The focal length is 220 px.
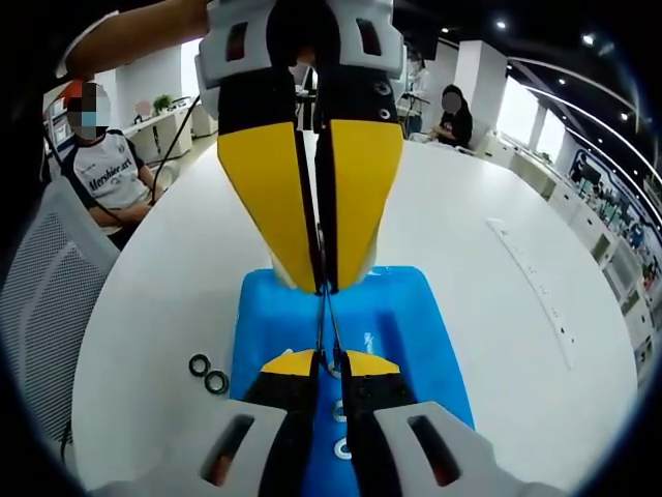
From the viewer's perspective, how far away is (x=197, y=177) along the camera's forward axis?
339 mm

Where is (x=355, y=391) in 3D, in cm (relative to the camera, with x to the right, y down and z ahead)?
(0.8, 5.1, 6.8)

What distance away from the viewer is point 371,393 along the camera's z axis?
66mm

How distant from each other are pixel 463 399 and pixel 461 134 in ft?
7.397

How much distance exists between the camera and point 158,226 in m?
0.234

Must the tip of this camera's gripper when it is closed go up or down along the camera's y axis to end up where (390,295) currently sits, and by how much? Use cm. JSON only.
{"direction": "up", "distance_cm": 2.9}

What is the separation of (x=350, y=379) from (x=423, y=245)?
21.0 centimetres

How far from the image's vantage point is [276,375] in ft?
0.254

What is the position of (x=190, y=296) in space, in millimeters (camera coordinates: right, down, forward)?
(-133, 41, 169)

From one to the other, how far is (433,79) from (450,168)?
4.014 metres

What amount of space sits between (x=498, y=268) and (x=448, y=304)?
0.121 m

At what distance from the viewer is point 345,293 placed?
0.155m

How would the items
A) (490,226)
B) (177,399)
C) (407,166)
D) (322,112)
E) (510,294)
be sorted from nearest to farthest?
(322,112) < (177,399) < (510,294) < (490,226) < (407,166)

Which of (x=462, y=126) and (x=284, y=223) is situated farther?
(x=462, y=126)

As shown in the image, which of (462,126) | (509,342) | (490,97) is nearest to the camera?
(509,342)

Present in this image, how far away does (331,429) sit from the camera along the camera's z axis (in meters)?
0.108

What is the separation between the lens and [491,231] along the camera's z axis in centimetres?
29.7

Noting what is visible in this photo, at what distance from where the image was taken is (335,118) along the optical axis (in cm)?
5.1

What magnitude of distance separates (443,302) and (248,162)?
20.5 centimetres

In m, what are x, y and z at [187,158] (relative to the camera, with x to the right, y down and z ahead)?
(-1.984, -1.275, 2.290)

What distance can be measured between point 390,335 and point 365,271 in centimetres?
11.9

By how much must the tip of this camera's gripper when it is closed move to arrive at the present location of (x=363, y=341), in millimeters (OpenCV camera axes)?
(19, 6, 32)

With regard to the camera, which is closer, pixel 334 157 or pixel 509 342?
pixel 334 157

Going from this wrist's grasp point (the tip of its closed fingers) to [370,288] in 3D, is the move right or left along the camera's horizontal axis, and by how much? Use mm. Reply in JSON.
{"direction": "right", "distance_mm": 23}

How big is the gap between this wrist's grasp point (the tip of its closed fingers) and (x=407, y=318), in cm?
5.9

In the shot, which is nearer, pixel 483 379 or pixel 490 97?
pixel 483 379

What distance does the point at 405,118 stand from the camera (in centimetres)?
185.1
